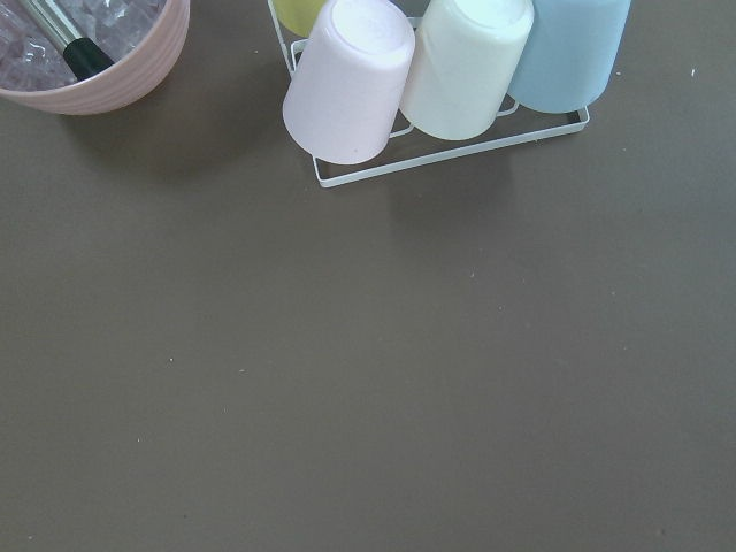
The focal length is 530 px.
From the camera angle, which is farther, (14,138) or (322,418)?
(14,138)

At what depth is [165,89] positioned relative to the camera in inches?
18.69

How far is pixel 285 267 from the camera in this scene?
43.8 cm

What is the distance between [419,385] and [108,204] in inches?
11.90

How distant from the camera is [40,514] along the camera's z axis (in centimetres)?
41.0

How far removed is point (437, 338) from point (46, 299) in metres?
0.323

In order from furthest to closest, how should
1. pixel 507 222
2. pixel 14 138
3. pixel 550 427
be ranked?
pixel 14 138 → pixel 507 222 → pixel 550 427

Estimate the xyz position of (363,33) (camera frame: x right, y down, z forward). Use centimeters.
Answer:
(-0.3, -13.5, 29.5)

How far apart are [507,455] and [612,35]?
0.963ft

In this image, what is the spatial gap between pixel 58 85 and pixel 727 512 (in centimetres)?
61.2

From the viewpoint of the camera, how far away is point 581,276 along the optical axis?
1.394 feet

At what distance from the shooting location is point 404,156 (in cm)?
45.0

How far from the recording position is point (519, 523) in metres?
0.392

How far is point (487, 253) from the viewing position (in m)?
0.432

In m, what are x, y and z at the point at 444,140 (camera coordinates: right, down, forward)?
(0.064, -0.117, 0.451)

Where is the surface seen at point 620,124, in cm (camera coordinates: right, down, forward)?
(21.1, -13.0, 44.8)

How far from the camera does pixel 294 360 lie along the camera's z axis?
0.423m

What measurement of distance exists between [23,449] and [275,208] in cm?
27.5

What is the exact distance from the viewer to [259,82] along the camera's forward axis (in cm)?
47.2

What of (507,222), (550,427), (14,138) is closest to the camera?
(550,427)

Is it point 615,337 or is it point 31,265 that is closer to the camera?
point 615,337

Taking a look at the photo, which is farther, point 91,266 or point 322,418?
point 91,266

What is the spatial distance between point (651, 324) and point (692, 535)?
0.154 metres
